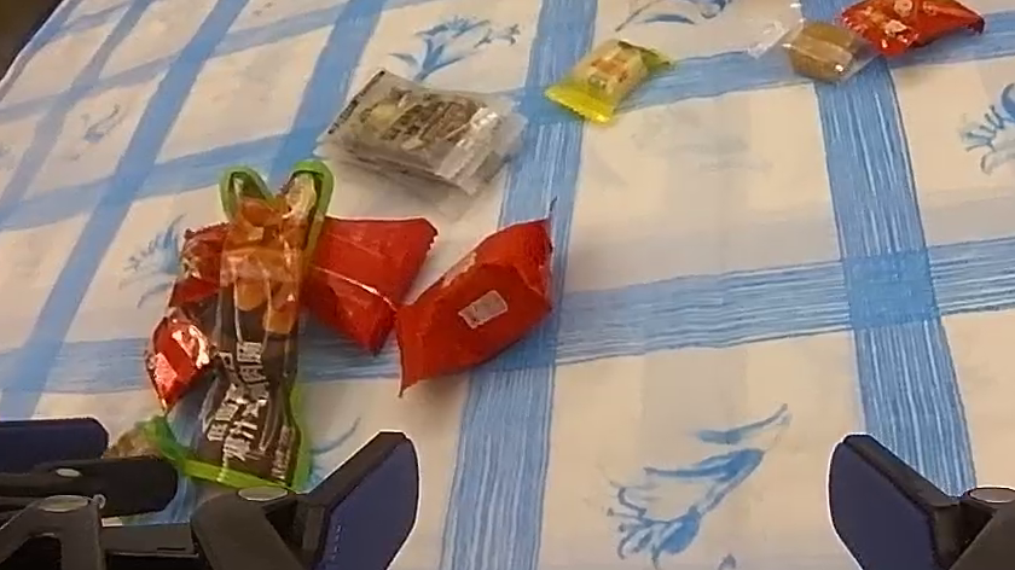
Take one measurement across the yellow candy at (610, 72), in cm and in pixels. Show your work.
Physical span ~ 3.8 cm
Endpoints: (571, 113), (636, 46)
Span in pixels = sqrt((636 - 571)**2 + (113 - 46)**2) = 93 px
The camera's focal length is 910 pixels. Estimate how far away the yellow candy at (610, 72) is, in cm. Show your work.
Depth = focal length * physical span / span in pixels = 910 * 3.8 / 93 = 37.2 cm
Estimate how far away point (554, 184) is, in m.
0.334
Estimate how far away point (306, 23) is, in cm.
48.1
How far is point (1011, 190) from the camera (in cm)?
27.7
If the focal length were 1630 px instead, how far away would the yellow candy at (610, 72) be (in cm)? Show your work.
Depth = focal length * physical span / span in pixels = 1630 * 3.8 / 93 = 66.6 cm
